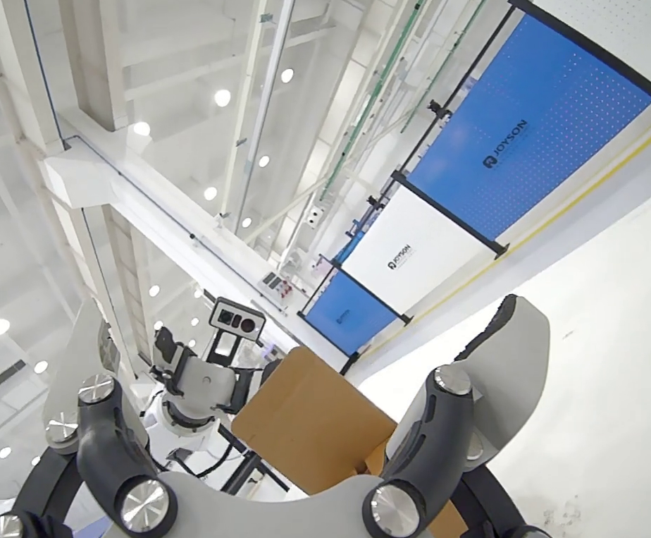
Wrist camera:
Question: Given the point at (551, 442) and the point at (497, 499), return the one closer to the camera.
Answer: the point at (497, 499)

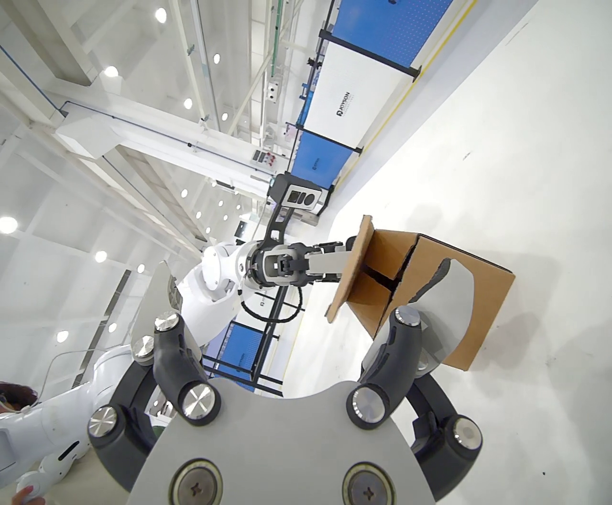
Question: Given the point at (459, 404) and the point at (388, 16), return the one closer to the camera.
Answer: the point at (459, 404)

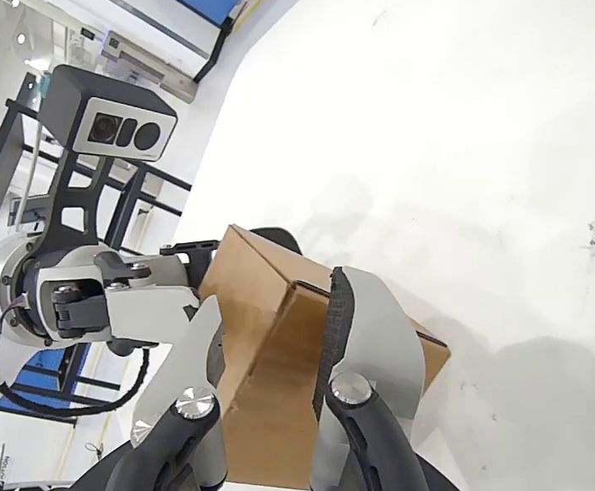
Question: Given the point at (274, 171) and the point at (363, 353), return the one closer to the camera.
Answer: the point at (363, 353)

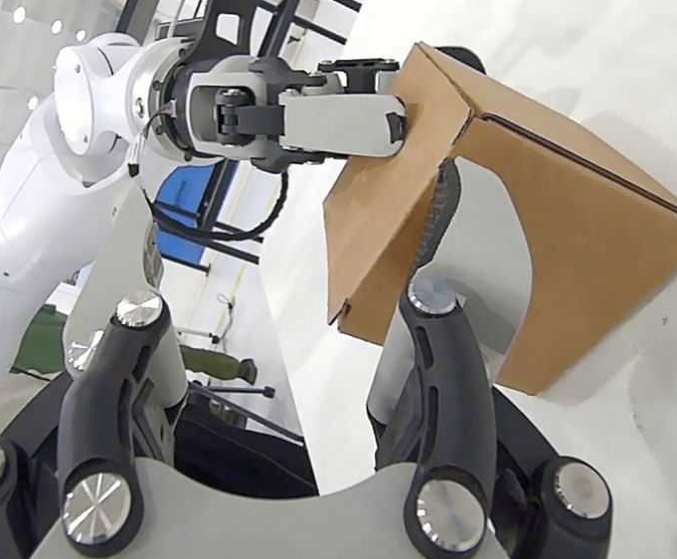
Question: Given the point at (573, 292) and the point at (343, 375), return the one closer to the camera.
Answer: the point at (573, 292)

